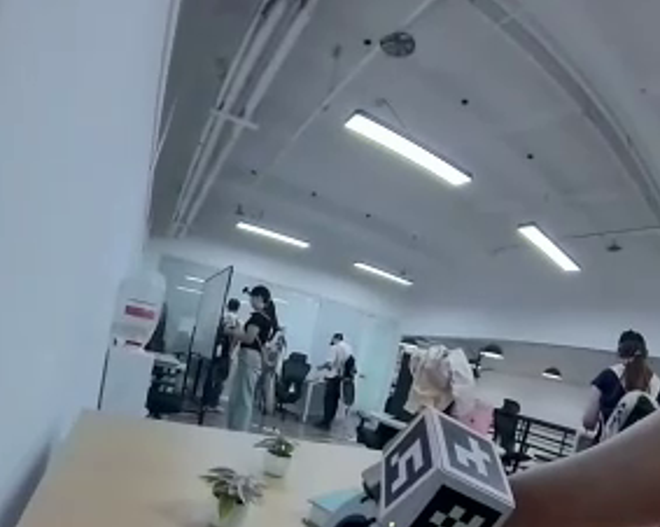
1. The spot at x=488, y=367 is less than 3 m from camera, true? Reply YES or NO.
NO
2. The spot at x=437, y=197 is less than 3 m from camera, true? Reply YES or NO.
NO
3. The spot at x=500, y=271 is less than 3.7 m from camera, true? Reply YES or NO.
NO
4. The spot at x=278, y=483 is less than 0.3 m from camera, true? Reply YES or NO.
NO
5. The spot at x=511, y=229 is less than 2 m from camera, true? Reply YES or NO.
NO
